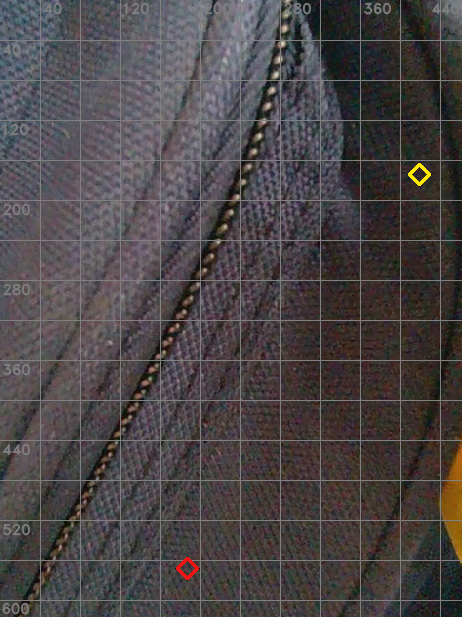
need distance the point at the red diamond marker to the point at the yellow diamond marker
6.4 cm
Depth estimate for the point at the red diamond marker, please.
7.4 cm
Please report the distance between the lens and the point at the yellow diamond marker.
6.4 cm
